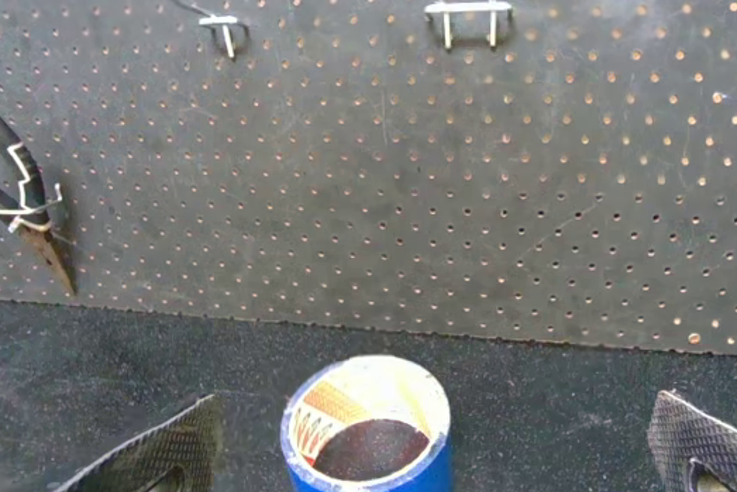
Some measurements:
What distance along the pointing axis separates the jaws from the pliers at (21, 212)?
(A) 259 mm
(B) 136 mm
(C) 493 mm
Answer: A
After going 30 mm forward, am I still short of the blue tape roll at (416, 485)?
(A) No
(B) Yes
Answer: B
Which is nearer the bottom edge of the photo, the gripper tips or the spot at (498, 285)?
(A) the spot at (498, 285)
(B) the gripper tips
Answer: B
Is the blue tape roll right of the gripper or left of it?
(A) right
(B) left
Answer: B
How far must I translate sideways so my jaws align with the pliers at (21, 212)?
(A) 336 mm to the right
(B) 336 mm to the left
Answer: B
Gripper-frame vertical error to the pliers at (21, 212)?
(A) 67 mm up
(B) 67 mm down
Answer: B
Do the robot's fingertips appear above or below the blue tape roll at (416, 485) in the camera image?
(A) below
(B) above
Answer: B
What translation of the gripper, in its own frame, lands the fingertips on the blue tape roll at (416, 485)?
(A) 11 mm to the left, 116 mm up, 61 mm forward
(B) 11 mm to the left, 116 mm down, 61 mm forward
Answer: B
